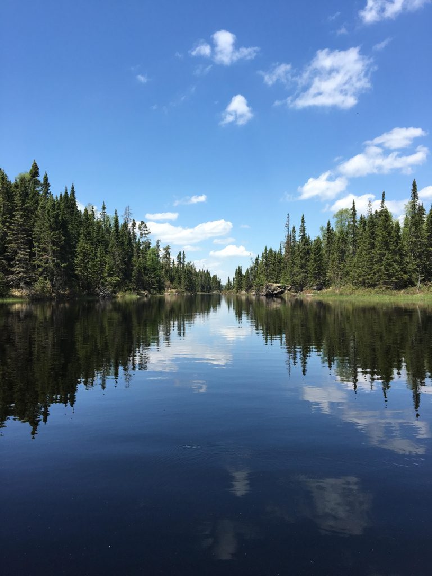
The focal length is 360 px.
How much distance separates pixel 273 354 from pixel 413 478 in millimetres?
13876

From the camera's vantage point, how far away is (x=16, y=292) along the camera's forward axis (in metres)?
69.8

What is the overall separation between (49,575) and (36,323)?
31.2 m

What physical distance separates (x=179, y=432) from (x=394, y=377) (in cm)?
1025

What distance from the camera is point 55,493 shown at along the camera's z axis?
642cm

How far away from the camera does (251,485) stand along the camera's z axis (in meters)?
6.63

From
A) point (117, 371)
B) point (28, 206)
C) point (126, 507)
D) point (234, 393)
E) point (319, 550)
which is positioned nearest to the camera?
point (319, 550)

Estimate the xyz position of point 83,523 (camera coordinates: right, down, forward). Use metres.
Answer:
(-2.06, 3.67, 5.53)

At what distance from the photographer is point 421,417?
1042cm

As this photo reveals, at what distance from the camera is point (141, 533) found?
5281mm

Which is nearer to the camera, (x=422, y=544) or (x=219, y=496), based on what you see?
(x=422, y=544)

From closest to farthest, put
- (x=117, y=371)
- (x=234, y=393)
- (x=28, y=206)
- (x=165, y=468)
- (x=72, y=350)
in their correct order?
(x=165, y=468), (x=234, y=393), (x=117, y=371), (x=72, y=350), (x=28, y=206)

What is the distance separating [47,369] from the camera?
50.8 feet

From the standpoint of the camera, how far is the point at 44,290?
2872 inches

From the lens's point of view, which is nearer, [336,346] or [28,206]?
[336,346]

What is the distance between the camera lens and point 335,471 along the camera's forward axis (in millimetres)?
7160

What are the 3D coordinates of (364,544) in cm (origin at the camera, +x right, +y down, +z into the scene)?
(212, 366, 507)

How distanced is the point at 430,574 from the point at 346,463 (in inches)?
118

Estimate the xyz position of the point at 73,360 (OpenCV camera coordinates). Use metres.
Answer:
(-7.02, 3.60, 17.58)

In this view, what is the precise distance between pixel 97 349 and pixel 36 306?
134 feet

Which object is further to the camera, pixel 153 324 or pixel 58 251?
pixel 58 251

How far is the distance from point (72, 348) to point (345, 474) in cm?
1753

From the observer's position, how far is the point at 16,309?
1972 inches
